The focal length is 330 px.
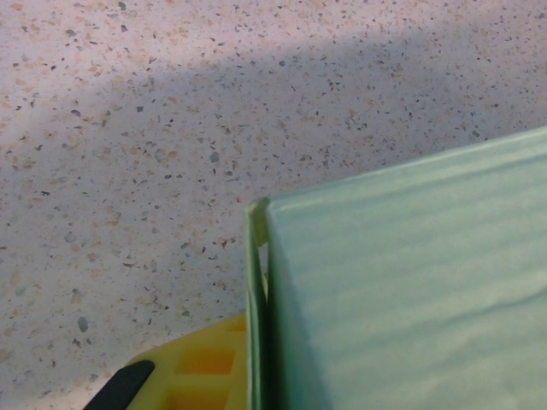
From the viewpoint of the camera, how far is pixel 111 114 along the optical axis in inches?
5.67

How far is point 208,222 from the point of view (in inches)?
5.73

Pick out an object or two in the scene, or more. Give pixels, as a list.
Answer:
- paper box (411, 290)

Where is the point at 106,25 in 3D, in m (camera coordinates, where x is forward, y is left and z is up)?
(0.151, 0.077, 0.082)

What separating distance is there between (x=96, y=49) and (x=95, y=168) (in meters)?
0.055

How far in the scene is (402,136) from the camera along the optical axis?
0.182 metres

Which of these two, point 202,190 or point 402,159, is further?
point 402,159

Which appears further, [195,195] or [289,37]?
[289,37]

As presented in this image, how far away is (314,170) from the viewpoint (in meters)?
0.164

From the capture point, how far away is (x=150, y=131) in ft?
0.482

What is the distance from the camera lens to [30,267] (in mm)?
125

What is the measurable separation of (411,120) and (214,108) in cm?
10.9

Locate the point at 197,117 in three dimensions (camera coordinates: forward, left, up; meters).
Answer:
(0.154, 0.035, 0.040)

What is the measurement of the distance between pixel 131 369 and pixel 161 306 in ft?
0.251

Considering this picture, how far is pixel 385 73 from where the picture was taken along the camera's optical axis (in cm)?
18.7

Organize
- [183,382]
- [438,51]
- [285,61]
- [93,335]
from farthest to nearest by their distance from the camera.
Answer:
[438,51], [285,61], [93,335], [183,382]

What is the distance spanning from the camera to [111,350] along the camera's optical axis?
0.415 feet

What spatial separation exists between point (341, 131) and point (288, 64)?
0.146 ft
